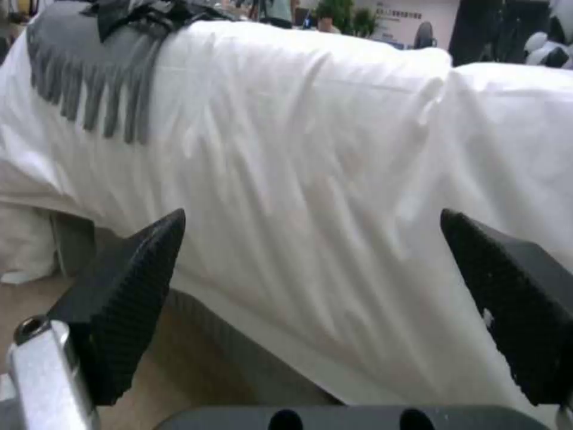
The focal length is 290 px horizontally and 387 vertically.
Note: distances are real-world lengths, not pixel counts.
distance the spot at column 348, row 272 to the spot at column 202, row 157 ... 22.1 centimetres
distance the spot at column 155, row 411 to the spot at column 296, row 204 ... 48.8 centimetres
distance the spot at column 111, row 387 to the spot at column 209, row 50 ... 38.2 centimetres
